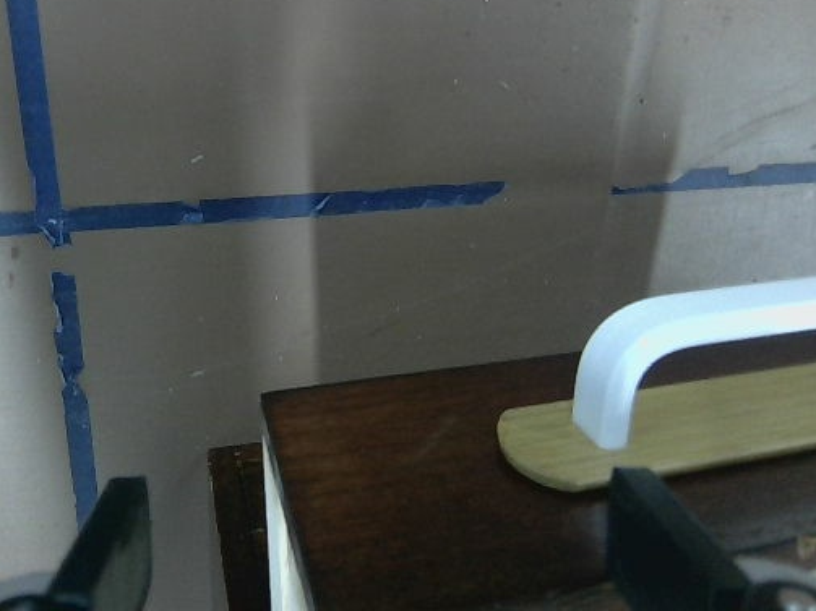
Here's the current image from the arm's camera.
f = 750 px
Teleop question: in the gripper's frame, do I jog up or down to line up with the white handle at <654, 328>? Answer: up
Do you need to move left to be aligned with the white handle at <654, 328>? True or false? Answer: false
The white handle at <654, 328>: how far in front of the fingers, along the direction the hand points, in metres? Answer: about 0.043 metres
